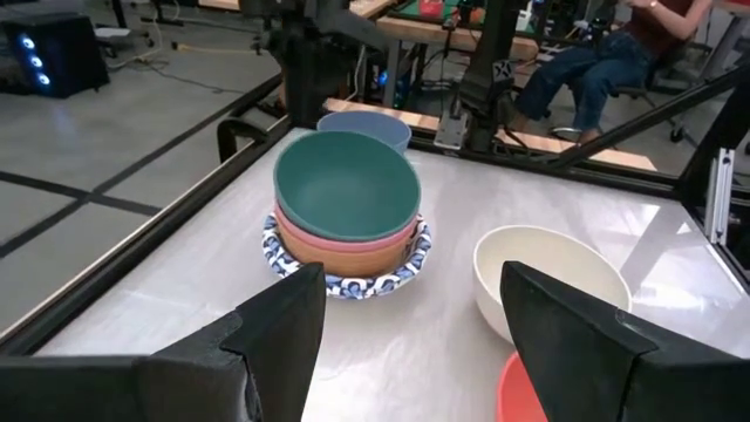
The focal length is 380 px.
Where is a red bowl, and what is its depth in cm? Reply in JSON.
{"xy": [519, 406], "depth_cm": 31.9}
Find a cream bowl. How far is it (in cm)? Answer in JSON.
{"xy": [537, 246], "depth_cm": 44.9}
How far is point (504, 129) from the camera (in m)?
0.746
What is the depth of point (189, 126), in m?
2.903
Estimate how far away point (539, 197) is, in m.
0.642
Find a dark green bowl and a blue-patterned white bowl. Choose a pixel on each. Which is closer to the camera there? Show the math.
Dark green bowl: at (345, 179), depth ~ 44.8 cm
Blue-patterned white bowl: at (345, 287), depth ~ 37.7 cm
Depths: 37.7 < 44.8
Answer: blue-patterned white bowl
